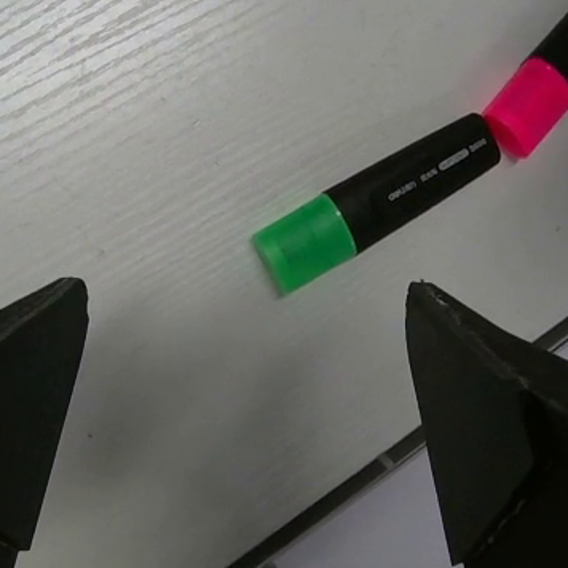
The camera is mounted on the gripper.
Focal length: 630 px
[request] Is the pink highlighter at pixel (567, 63) still farther away than 2.2 in along the line the tool tip is pointing?
[reply] Yes
[request] Suppose you drive the end effector forward by 2 in. Would you still come up short of the green-ended highlighter at pixel (382, 198)?
[reply] Yes
[request] The green-ended highlighter at pixel (382, 198), left or right of the fingertips, and how much, in inches? Number only. Count left as positive.
[reply] -1.9
